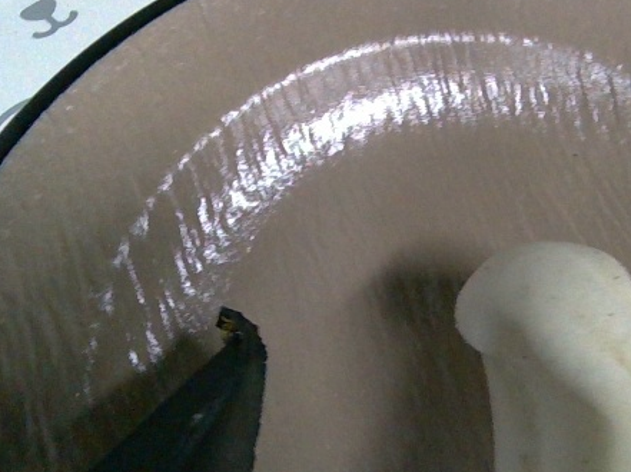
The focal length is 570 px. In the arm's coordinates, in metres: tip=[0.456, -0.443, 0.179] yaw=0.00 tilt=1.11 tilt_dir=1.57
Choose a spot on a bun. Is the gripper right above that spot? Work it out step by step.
Bun: at (580, 406)
Spot straight below the gripper: (427, 376)
Offset right in the picture: about 0.016 m
Offset up in the picture: about -0.016 m
Picture right, in the arm's axes = (cos(yaw), sin(yaw)) = (cos(0.00), sin(0.00)) = (1.000, 0.000)
Picture up, in the arm's axes = (-sin(yaw), cos(yaw)) = (0.000, 1.000)
Move = offset right * picture right + offset up * picture up = 0.016 * (1.000, 0.000) + (-0.016) * (0.000, 1.000) = (0.016, -0.016) m
Target = tip + move = (0.456, -0.443) + (0.016, -0.016) = (0.472, -0.459) m
Length of the move = sqrt(0.016^2 + (-0.016)^2) = 0.023 m
Lined up (within 0.02 m)? 0.023 >= 0.02, so no
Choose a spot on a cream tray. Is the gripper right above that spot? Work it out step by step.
Cream tray: at (59, 5)
Spot straight below the gripper: (427, 376)
Offset right in the picture: about -0.117 m
Offset up in the picture: about 0.124 m
Picture right, in the arm's axes = (cos(yaw), sin(yaw)) = (cos(0.00), sin(0.00)) = (1.000, 0.000)
Picture up, in the arm's axes = (-sin(yaw), cos(yaw)) = (0.000, 1.000)
Move = offset right * picture right + offset up * picture up = -0.117 * (1.000, 0.000) + 0.124 * (0.000, 1.000) = (-0.117, 0.124) m
Target = tip + move = (0.456, -0.443) + (-0.117, 0.124) = (0.339, -0.319) m
Length of the move = sqrt((-0.117)^2 + 0.124^2) = 0.170 m
Lined up (within 0.02 m)? 0.170 >= 0.02, so no
